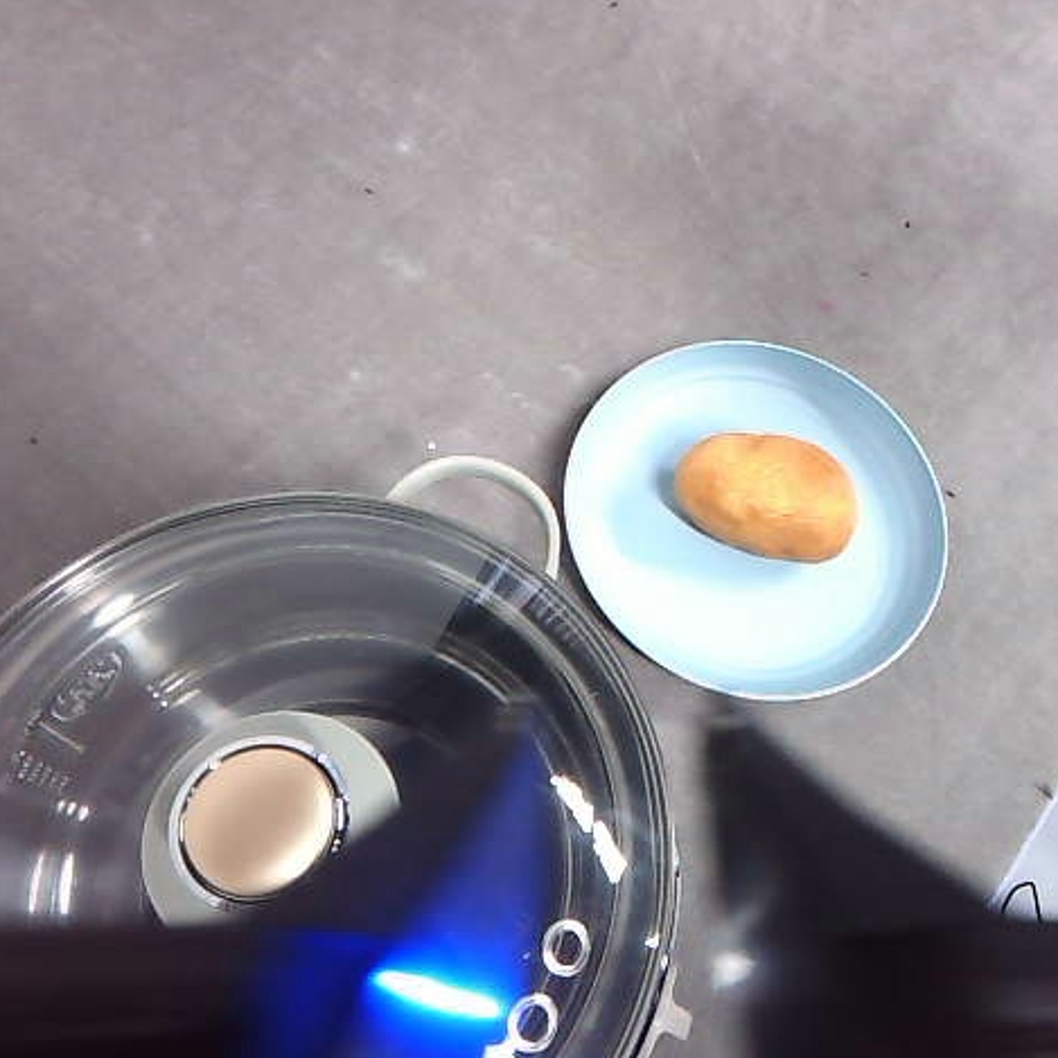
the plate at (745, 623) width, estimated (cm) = 19.6
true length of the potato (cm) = 8.7
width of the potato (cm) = 5.7
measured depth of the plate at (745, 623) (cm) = 50.9
